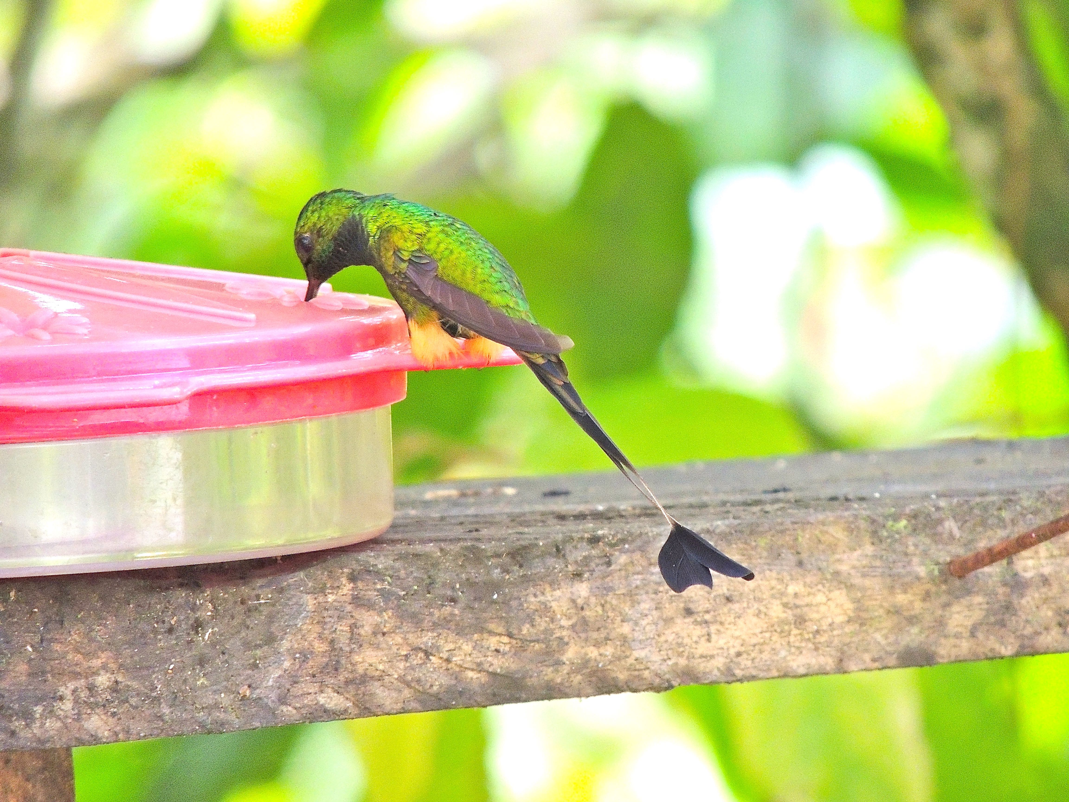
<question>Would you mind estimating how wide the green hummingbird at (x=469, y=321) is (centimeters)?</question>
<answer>approx. 2.6 cm</answer>
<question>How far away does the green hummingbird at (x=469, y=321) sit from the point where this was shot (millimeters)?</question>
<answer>approx. 375 mm</answer>
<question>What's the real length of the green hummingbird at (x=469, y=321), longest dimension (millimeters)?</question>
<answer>approx. 116 mm</answer>
